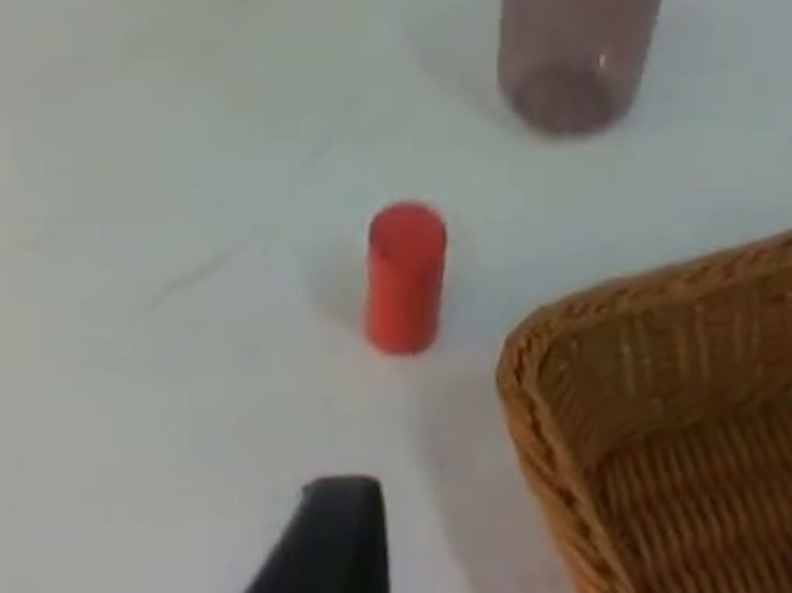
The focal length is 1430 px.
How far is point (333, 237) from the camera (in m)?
0.605
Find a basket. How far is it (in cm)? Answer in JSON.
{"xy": [718, 406], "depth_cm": 55.0}
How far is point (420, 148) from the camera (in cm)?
64.2
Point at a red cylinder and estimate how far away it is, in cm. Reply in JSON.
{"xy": [408, 237], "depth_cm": 53.3}
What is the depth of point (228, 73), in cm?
66.9
